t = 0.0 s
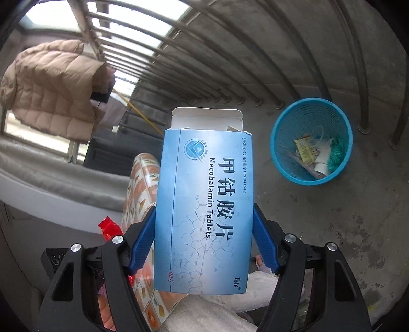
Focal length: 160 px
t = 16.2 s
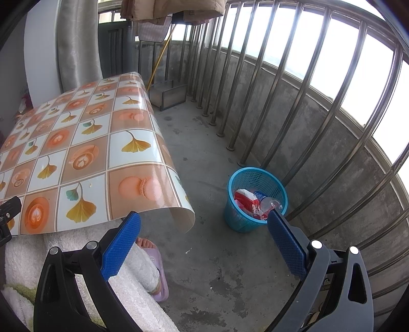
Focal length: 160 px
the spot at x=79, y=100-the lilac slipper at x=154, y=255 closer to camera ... The spot at x=79, y=100
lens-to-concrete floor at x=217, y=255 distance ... 23.1 inches
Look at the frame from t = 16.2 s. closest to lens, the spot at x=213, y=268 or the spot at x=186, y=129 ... The spot at x=213, y=268
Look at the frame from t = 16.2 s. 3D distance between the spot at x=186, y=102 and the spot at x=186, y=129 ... 19.4 inches
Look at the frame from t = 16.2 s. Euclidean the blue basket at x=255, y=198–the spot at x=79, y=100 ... 29.2 inches
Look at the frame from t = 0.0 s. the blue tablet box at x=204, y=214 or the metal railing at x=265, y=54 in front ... The blue tablet box
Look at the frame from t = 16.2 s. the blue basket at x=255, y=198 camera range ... 22.2 inches
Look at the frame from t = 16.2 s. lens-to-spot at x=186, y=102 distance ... 58.0 inches
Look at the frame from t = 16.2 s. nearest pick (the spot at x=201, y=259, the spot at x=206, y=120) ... The spot at x=201, y=259
